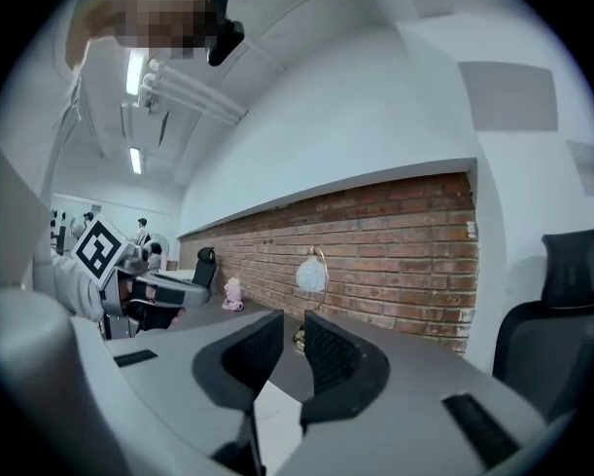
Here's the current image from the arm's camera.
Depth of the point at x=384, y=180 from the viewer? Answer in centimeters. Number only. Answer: 52.2
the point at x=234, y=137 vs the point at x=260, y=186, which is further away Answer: point at x=234, y=137
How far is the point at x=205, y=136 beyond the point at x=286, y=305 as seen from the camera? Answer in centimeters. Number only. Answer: 127.8
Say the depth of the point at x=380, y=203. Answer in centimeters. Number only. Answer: 57.9
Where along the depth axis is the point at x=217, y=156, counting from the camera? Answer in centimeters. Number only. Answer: 187.0
